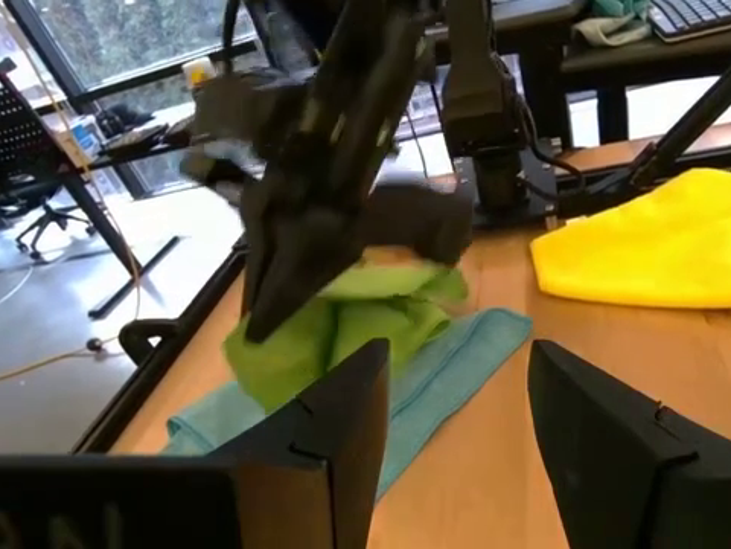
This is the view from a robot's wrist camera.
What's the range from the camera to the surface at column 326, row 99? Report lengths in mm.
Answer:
It's about 237 millimeters away.
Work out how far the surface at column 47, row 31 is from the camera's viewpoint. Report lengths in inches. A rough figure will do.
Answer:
Its depth is about 137 inches.
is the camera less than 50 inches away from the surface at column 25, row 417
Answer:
No.
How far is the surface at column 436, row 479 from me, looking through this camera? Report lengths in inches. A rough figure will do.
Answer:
Roughly 13 inches from the viewpoint.
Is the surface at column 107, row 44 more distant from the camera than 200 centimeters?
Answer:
Yes.
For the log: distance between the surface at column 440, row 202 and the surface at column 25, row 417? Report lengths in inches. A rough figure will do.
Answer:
Just about 101 inches.
